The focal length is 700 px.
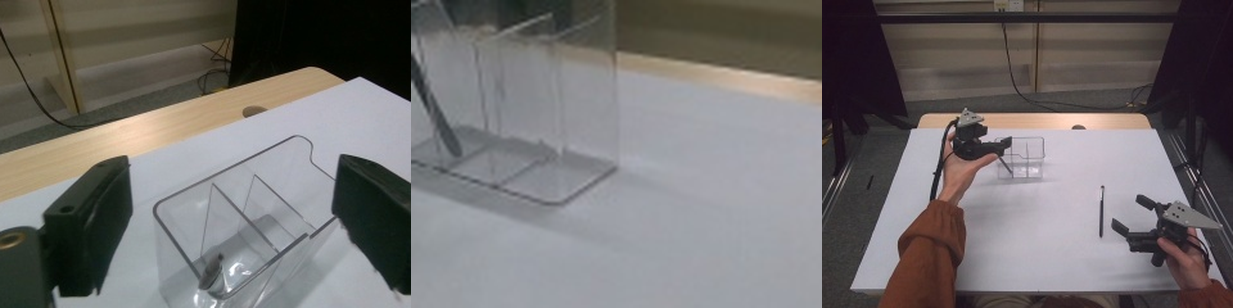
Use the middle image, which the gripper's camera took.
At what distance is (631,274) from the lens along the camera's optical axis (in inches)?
11.48

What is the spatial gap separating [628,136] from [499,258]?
145mm

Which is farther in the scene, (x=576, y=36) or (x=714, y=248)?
(x=576, y=36)

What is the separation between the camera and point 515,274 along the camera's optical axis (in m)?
0.294

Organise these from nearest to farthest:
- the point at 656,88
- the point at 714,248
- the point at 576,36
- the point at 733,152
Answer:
the point at 714,248 → the point at 576,36 → the point at 733,152 → the point at 656,88

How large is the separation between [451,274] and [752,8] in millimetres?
1429

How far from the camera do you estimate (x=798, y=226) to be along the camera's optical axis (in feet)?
1.061

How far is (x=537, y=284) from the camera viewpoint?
0.287 meters

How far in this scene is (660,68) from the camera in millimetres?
618

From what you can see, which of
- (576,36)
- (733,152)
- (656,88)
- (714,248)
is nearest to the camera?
(714,248)

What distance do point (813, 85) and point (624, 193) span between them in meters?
0.257

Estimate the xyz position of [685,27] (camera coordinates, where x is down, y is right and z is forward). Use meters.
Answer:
(-0.298, 0.159, 1.729)

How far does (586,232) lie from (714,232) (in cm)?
5.9

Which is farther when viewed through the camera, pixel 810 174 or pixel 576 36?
pixel 810 174

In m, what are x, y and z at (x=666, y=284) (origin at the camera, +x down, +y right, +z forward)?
(0.053, 0.020, 0.284)

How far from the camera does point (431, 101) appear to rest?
36.9 cm

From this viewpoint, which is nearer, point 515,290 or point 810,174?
point 515,290

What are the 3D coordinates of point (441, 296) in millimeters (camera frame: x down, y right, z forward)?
(59, -73, 281)

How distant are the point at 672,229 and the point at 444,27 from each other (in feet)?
0.482

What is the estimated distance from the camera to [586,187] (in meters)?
0.365

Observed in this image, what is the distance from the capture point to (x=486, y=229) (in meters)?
0.332

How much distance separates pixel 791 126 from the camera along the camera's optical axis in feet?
1.407

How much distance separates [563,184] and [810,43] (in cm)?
133.6
